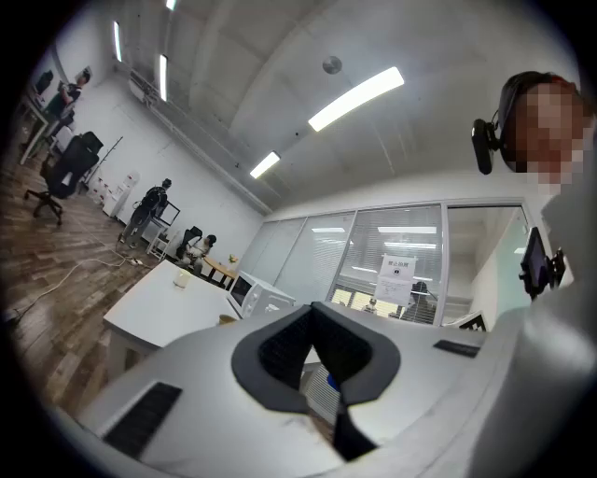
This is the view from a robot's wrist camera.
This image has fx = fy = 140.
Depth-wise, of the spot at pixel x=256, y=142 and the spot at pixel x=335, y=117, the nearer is the spot at pixel x=335, y=117.
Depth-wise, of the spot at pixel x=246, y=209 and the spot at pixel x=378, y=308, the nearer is the spot at pixel x=378, y=308.
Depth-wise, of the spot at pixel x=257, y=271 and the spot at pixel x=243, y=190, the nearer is the spot at pixel x=257, y=271.
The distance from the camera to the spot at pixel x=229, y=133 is 2.88 metres.
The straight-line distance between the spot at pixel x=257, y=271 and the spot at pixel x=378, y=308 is 2.41 metres.
